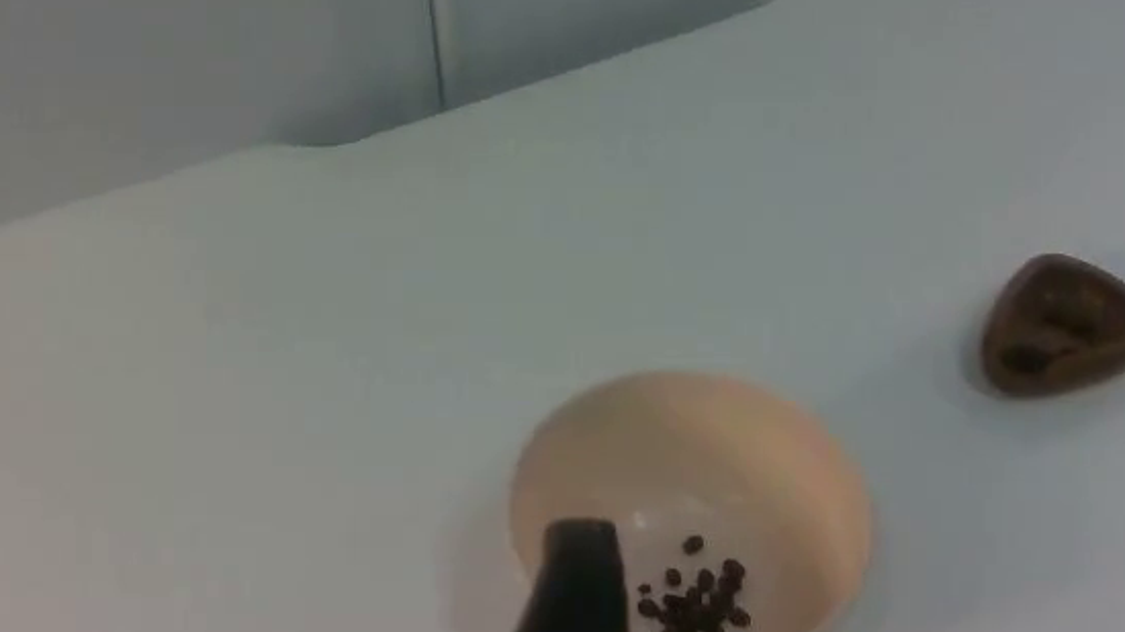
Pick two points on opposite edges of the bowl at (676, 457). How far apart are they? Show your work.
True size: about 13.7 cm
Opposite edges: (563, 408), (827, 627)
Size in the image = sqrt((827 - 563)^2 + (627 - 408)^2) = 343 px
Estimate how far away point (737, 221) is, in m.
0.732
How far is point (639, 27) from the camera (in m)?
0.904
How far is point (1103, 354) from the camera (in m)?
0.612
